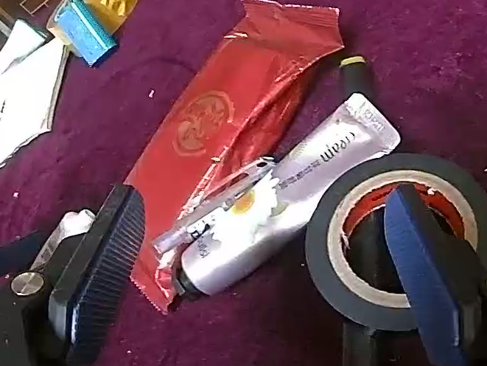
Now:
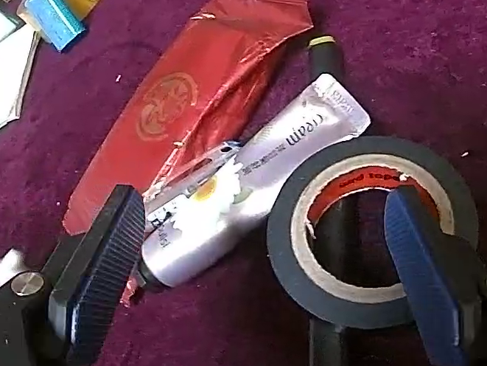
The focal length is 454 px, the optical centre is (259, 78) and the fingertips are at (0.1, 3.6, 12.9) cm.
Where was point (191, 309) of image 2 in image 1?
[227, 316]
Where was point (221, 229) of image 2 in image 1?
[258, 240]
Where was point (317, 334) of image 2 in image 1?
[349, 337]
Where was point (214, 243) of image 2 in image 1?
[250, 253]
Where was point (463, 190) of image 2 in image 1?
[485, 204]
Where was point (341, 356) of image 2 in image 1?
[372, 357]
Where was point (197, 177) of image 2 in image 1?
[234, 191]
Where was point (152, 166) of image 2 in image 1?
[190, 180]
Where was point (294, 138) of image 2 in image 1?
[328, 154]
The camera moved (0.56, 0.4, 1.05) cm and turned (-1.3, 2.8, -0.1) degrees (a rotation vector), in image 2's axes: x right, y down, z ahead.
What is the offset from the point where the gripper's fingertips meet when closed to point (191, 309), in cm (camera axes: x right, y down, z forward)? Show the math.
In image 1: (227, 316)
Lens distortion: too large to triangulate
Depth by eye ~ 16.3 cm
Right of the camera ~ -2.7 cm
Down from the camera ~ 9.2 cm
From the fingertips = (right, down, depth) - fingertips = (-2.7, 9.2, 16.3) - (0.1, 3.6, 12.9) = (-2.8, 5.6, 3.4) cm
If I closed now, would that point be between the fingertips? no
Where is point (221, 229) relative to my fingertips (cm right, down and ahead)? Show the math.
In image 1: (258, 240)
Lens distortion: too large to triangulate
Depth by eye ~ 15.6 cm
Right of the camera ~ -1.4 cm
Down from the camera ~ 5.4 cm
From the fingertips = (right, down, depth) - fingertips = (-1.4, 5.4, 15.6) - (0.1, 3.6, 12.9) = (-1.5, 1.8, 2.7) cm
If I closed now, would that point be between the fingertips? no
